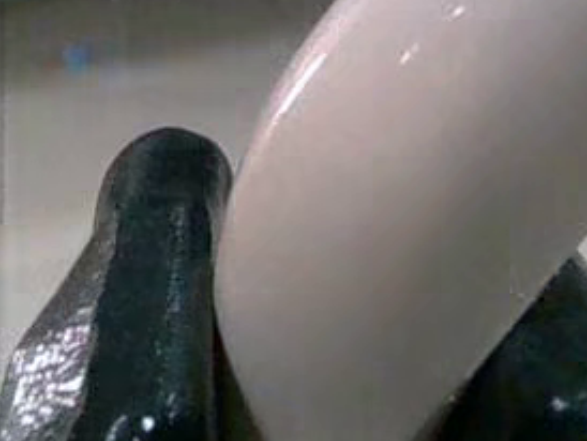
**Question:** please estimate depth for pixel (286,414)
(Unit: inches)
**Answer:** About 2.5 in

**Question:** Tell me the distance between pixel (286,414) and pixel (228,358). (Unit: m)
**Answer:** About 0.006 m

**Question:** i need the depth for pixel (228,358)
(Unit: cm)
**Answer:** About 6.2 cm

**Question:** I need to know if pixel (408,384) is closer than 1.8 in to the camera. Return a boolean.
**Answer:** False

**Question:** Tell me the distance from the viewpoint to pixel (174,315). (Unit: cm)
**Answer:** About 5.8 cm

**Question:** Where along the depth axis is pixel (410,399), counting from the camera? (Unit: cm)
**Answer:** About 6.4 cm

